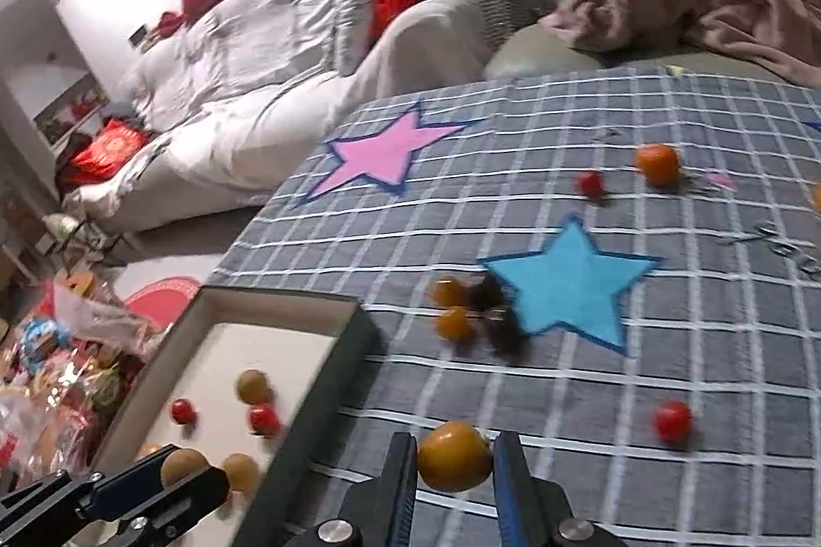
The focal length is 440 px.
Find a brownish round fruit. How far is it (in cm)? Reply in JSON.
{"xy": [453, 456], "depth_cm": 11.9}
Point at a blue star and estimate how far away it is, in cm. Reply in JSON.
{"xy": [569, 284], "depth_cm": 29.3}
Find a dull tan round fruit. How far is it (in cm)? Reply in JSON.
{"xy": [181, 463], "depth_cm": 16.0}
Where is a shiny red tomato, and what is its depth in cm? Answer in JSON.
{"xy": [673, 421], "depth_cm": 20.0}
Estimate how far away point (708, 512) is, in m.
0.18
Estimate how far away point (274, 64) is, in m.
1.50
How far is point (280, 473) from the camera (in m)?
0.24
